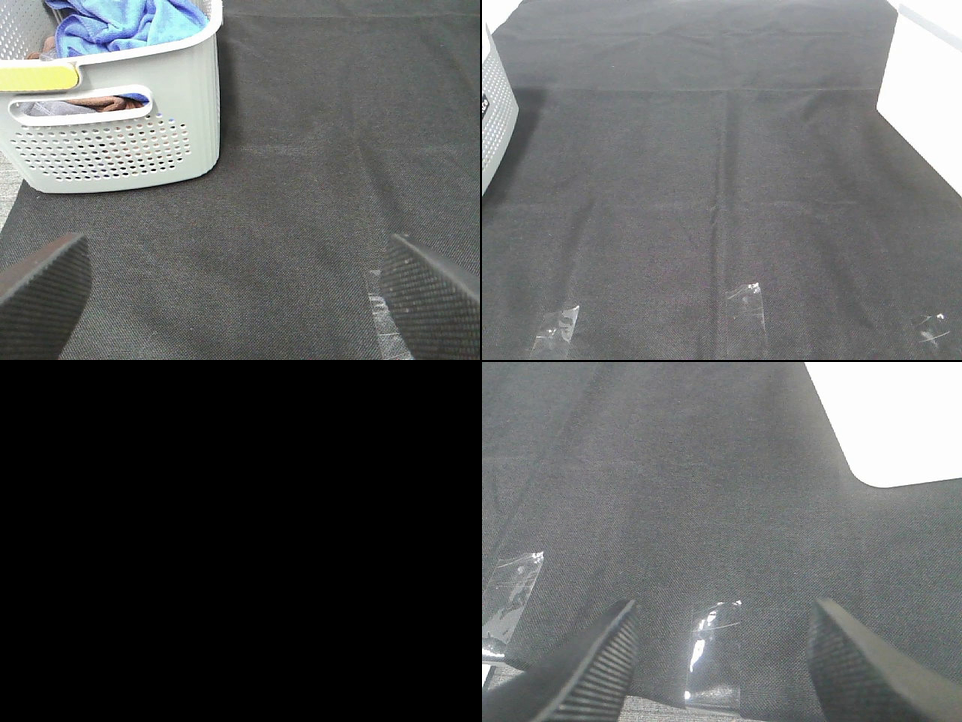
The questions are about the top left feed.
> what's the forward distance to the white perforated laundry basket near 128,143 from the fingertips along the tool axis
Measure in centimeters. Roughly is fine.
26
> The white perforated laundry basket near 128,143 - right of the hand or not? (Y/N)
N
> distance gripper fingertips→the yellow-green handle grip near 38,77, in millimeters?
249
